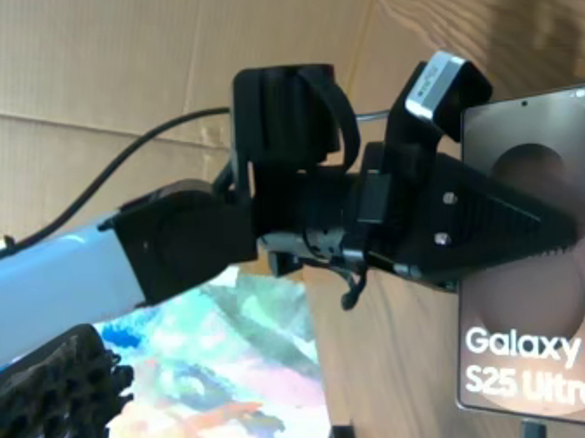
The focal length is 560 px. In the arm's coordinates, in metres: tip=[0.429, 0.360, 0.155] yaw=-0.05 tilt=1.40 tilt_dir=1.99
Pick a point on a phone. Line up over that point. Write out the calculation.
Phone: pixel (535, 367)
Spot straight below the gripper: right of the picture
Gap right in the picture ≈ -0.145 m
Gap up in the picture ≈ 0.049 m
Picture right, in the arm's axes = (cos(yaw), sin(yaw)) = (cos(-0.05), sin(-0.05)) = (0.999, -0.050)
Picture up, in the arm's axes = (-sin(yaw), cos(yaw)) = (0.050, 0.999)
Move = gap right × picture right + gap up × picture up = -0.145 × (0.999, -0.050) + 0.049 × (0.050, 0.999) = (-0.142, 0.056) m
Goal = tip + move = (0.429, 0.360) + (-0.142, 0.056) = (0.287, 0.416) m
Length of the move = √((-0.142)² + 0.056²) = 0.153 m
Lined up before the move (within 0.02 m)? 0.153 ≥ 0.02, so no
